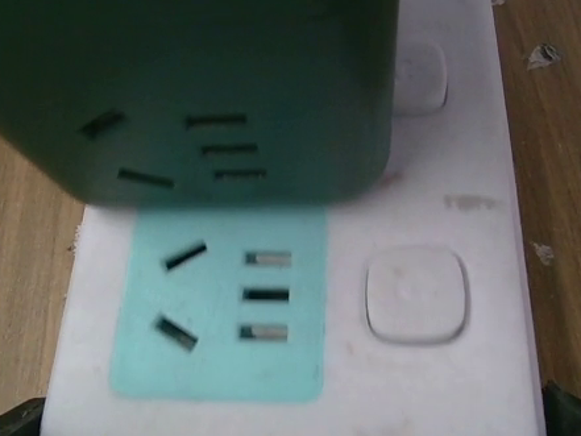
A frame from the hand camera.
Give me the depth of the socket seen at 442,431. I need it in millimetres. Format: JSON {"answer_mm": 70}
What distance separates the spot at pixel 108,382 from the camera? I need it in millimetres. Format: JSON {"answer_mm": 78}
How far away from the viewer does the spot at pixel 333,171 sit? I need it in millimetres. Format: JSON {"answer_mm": 76}
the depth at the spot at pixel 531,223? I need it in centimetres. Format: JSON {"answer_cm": 11}
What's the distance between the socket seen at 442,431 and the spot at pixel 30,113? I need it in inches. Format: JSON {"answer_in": 3}
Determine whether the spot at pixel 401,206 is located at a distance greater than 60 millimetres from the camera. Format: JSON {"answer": true}
